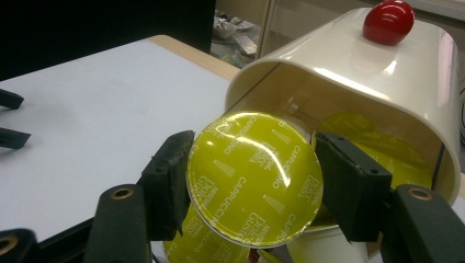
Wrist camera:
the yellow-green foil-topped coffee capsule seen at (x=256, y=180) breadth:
5.0 cm
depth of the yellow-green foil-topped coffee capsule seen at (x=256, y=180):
8.6 cm
